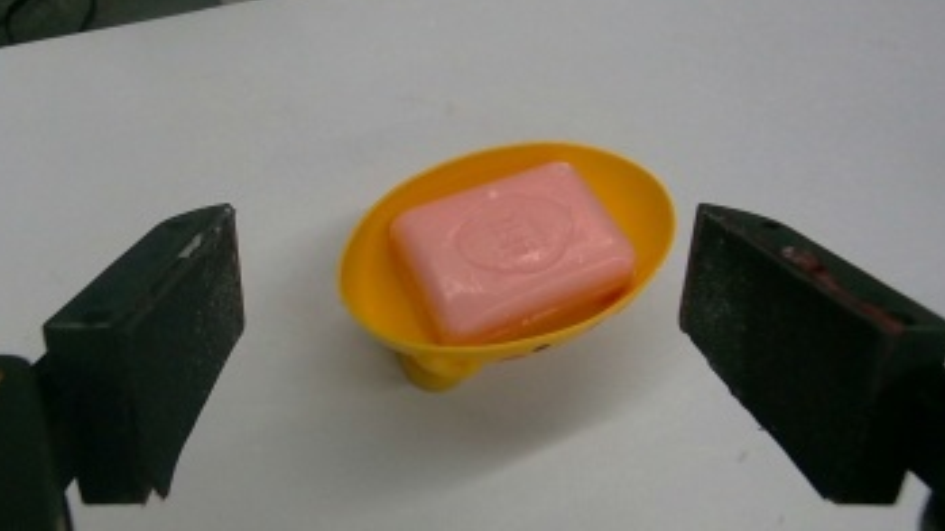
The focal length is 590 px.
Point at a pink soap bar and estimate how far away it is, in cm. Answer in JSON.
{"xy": [515, 250], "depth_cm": 20.1}
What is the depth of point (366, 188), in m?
0.28
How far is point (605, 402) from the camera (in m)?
0.23
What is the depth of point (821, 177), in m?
0.31
